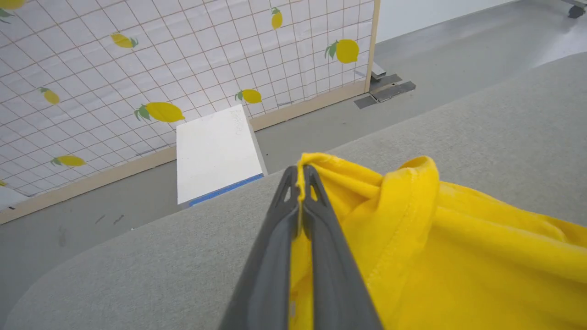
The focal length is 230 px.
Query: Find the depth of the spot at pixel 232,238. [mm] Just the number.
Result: 246
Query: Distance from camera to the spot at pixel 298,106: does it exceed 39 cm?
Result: yep
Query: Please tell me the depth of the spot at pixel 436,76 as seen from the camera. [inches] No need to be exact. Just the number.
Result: 35
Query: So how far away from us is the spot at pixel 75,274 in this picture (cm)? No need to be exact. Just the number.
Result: 26
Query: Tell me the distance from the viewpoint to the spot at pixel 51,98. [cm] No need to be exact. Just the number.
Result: 52
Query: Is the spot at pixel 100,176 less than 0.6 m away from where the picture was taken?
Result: nope
